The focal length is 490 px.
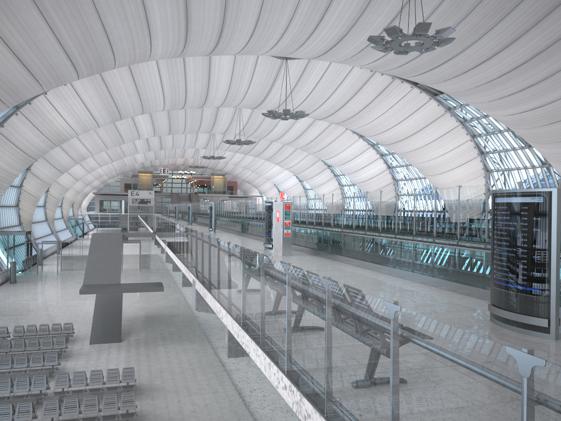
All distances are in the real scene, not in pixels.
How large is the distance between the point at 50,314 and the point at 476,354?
104 feet

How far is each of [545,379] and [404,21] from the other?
29493 millimetres

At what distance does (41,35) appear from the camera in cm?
2263

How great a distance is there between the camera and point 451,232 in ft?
39.8

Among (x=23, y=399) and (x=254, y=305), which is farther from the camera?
(x=23, y=399)

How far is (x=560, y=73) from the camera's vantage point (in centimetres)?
3129

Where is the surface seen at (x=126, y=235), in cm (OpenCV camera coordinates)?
(-901, 149, 2839)

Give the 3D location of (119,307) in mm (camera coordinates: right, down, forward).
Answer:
(-8768, 5255, 26402)

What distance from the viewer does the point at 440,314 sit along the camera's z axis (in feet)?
24.4

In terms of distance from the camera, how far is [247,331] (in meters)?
6.11

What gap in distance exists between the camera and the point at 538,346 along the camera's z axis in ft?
18.8

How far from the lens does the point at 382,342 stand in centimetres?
286

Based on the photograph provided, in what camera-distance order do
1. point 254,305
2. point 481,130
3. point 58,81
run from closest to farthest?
point 254,305 → point 58,81 → point 481,130

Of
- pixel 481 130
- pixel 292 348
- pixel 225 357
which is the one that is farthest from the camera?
pixel 481 130

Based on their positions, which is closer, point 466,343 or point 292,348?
point 466,343

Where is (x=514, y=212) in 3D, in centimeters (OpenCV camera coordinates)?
(310, 3, 644)

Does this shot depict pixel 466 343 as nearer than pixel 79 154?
Yes

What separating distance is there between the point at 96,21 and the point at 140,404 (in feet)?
57.7

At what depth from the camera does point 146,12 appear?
23.9 metres

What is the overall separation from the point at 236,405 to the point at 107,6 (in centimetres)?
1859

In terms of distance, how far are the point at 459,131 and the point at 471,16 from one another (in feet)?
73.7

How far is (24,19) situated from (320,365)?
23.3 meters

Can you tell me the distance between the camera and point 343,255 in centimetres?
1460
